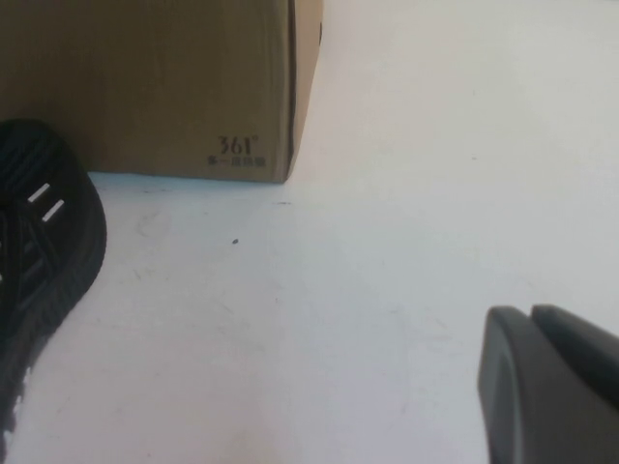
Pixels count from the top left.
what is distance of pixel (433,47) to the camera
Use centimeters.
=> about 55.9 cm
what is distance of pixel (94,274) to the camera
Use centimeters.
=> about 30.8 cm
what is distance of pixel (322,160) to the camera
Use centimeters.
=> about 40.4 cm
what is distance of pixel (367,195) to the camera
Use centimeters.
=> about 37.5 cm
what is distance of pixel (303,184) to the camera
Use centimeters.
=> about 38.2 cm
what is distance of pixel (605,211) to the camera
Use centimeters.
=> about 37.2 cm
